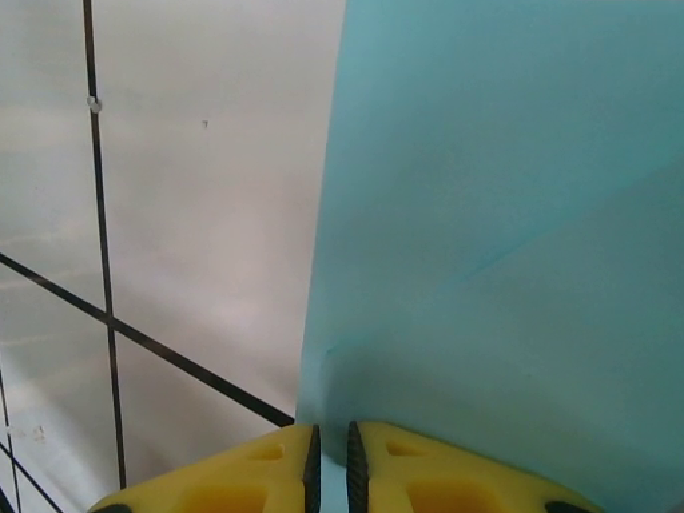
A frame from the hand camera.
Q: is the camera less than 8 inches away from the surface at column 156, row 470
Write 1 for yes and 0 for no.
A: 1
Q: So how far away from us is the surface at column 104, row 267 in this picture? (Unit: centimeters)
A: 14.3 centimeters
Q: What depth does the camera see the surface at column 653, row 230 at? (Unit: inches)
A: 2.4 inches
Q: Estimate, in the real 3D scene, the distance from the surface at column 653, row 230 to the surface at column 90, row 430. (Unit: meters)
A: 0.174 meters
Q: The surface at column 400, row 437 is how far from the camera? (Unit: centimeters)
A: 8.2 centimeters
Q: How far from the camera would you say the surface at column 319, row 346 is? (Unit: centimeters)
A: 9.6 centimeters
